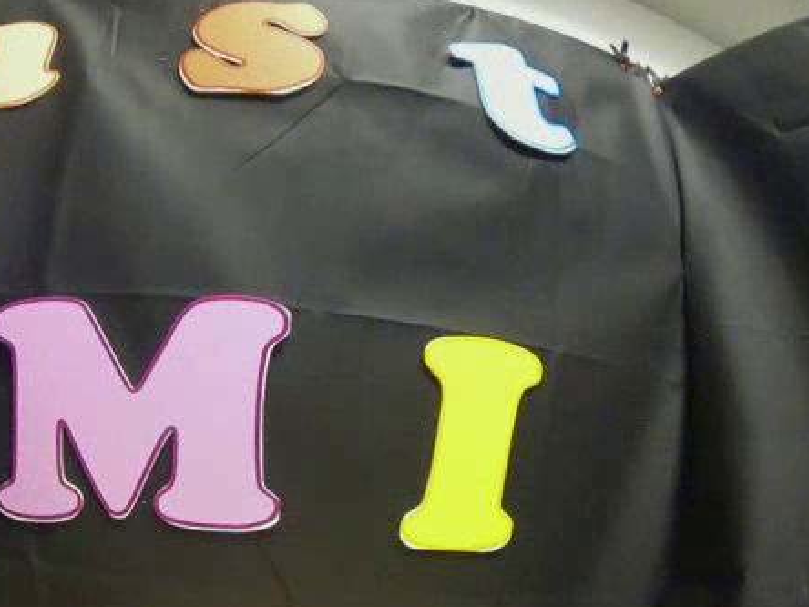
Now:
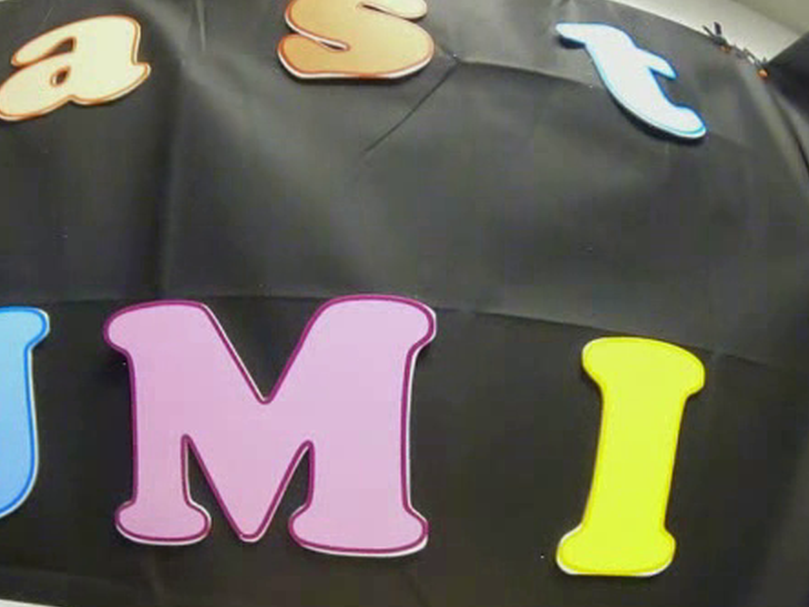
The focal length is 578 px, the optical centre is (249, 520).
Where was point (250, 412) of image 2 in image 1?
[120, 400]
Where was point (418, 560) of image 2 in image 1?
[272, 536]
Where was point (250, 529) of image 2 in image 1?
[118, 507]
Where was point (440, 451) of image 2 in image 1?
[292, 436]
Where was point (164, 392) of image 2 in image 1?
[43, 381]
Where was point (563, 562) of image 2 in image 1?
[407, 538]
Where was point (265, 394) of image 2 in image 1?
[134, 384]
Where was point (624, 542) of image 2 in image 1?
[463, 520]
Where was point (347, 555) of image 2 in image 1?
[206, 530]
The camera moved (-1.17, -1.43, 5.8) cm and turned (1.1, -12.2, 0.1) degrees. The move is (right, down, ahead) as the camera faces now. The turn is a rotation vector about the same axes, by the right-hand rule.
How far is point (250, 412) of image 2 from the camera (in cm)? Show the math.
Match in image 1: (120, 400)
Lens distortion: too large to triangulate
Depth ≈ 53.1 cm
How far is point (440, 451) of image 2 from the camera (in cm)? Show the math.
Match in image 1: (292, 436)
Lens distortion: too large to triangulate
Depth ≈ 51.5 cm
